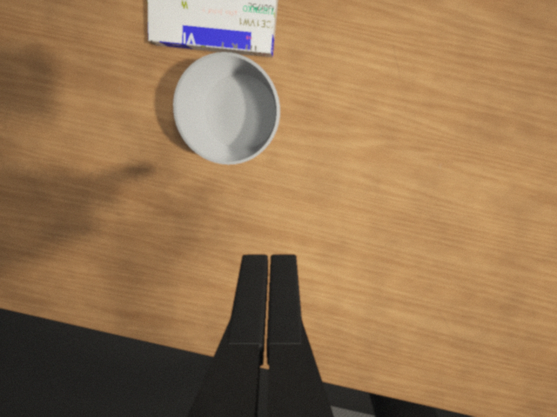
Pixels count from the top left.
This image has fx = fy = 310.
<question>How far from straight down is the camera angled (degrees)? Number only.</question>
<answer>16</answer>
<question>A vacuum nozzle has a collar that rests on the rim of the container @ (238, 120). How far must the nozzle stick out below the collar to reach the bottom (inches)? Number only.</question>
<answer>2.7</answer>
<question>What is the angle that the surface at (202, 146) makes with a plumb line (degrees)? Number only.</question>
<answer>2</answer>
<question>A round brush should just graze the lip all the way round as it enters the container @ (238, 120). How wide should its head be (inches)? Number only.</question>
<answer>3.3</answer>
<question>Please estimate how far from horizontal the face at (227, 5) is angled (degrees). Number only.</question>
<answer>0</answer>
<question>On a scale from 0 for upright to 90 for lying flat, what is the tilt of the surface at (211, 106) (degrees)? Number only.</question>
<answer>90</answer>
